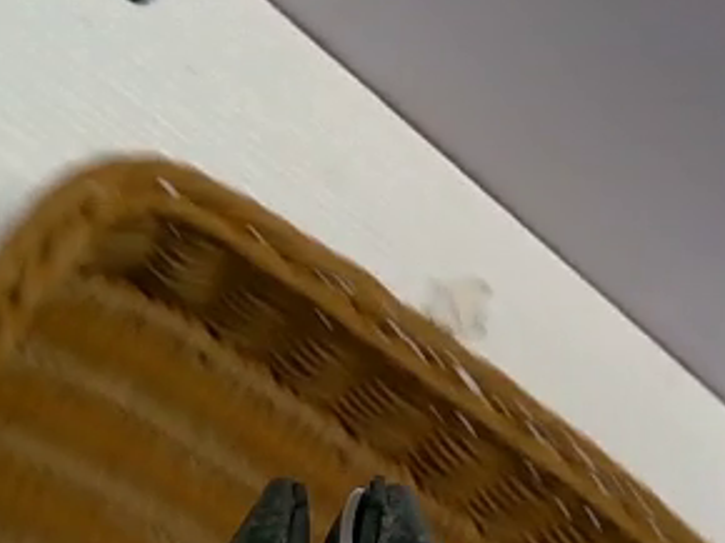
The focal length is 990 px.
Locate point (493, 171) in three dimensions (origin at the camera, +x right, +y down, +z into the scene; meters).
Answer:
(0.051, -0.038, 0.388)

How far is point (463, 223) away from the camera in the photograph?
1.265 feet

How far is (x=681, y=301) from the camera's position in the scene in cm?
39.9

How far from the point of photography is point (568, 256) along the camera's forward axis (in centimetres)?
40.6

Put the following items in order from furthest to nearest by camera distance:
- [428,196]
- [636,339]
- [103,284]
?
[636,339] > [428,196] > [103,284]

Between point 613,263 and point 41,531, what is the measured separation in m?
0.24

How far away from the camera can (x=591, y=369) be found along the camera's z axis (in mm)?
400

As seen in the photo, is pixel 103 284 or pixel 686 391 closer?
pixel 103 284

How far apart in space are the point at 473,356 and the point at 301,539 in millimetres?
184

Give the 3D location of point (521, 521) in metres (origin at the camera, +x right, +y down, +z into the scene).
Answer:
(0.055, 0.086, 0.331)

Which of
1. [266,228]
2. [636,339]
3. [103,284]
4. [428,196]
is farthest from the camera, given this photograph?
[636,339]

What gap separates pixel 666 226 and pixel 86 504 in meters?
0.23

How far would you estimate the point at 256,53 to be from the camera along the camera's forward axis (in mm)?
358

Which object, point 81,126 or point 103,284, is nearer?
point 103,284

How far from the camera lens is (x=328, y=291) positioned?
0.904 feet

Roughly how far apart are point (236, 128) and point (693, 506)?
0.24 m

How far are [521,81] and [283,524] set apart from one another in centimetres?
25.8

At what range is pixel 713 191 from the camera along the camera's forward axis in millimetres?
348

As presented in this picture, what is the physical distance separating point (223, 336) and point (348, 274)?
5.4cm

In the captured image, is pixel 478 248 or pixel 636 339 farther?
pixel 636 339

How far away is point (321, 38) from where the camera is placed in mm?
375

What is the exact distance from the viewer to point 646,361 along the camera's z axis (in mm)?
416

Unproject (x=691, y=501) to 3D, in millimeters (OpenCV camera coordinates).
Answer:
(141, 98, 409)
